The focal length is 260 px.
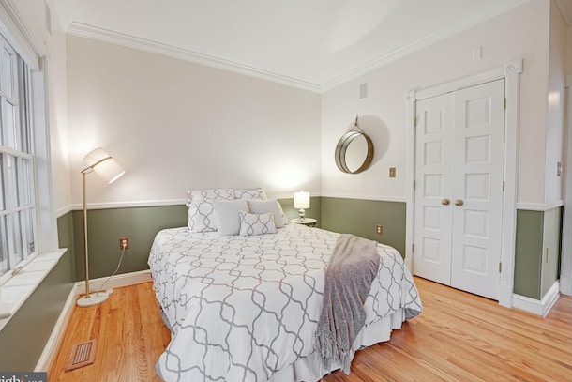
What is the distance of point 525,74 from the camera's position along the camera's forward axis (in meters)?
2.25

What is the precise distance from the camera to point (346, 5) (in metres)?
2.32

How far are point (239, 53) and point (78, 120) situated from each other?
1879 millimetres

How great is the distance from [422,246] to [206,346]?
2676 millimetres

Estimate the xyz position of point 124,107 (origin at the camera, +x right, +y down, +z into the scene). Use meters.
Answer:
(-1.74, -0.90, 2.78)

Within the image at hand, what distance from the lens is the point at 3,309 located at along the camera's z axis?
1.05m

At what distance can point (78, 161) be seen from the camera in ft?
8.45

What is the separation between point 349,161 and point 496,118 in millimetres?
1750

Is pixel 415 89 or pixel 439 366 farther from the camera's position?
pixel 415 89

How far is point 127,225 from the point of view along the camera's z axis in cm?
283

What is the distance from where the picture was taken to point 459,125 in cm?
265

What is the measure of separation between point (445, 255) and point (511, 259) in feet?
1.83

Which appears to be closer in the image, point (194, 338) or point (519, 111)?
point (194, 338)

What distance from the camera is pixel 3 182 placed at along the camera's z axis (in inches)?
56.4

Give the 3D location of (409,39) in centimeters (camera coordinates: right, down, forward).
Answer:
(137, -167, 292)

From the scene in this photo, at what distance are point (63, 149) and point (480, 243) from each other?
4012mm

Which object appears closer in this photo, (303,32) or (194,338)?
(194,338)

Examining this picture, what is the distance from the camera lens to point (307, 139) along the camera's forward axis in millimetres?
4184

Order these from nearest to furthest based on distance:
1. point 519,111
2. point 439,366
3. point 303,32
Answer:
point 439,366 < point 519,111 < point 303,32

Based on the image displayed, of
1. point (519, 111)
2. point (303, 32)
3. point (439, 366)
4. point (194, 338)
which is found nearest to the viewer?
point (194, 338)

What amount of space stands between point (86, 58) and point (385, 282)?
3.43 m

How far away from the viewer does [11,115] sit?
165 cm

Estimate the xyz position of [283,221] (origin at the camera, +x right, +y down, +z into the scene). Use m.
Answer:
(-0.03, 0.34, 2.97)
